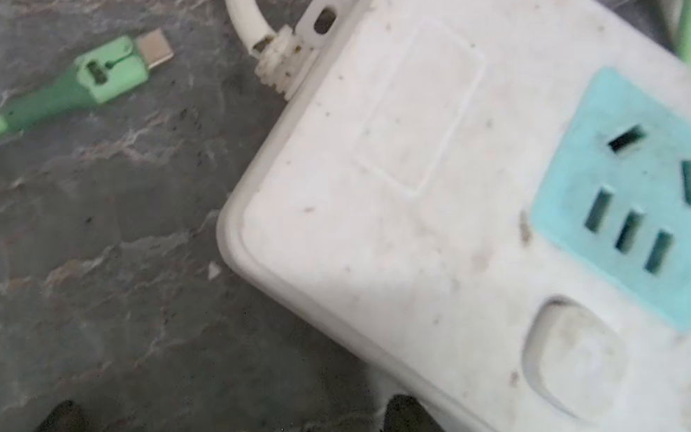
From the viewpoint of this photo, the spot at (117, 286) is 9.6 centimetres away.
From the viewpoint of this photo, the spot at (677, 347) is 10.1 centimetres away.
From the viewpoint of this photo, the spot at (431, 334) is 8.7 centimetres away.
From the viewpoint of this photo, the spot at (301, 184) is 8.1 centimetres away.
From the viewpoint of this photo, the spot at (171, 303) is 10.0 centimetres away.
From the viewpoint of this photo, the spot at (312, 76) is 8.6 centimetres away.
